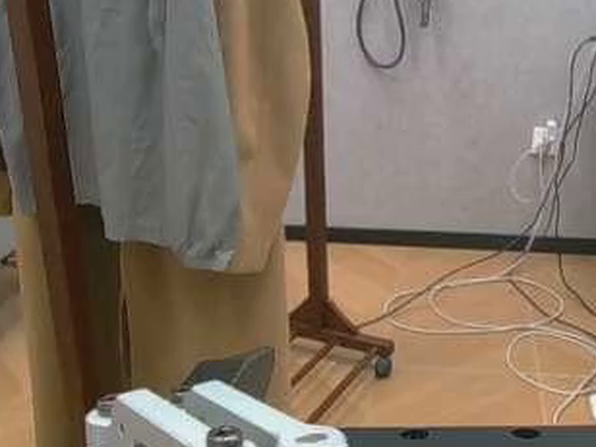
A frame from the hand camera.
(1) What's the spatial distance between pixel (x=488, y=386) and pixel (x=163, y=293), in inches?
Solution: 37.1 in.
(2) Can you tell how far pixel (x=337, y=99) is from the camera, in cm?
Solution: 245.7 cm.
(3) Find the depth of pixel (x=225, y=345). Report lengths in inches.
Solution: 43.9 in.
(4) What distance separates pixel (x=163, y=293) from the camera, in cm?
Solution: 113.8 cm.
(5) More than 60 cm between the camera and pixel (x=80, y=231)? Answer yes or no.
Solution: Yes.
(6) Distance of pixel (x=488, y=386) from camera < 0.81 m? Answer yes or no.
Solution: No.
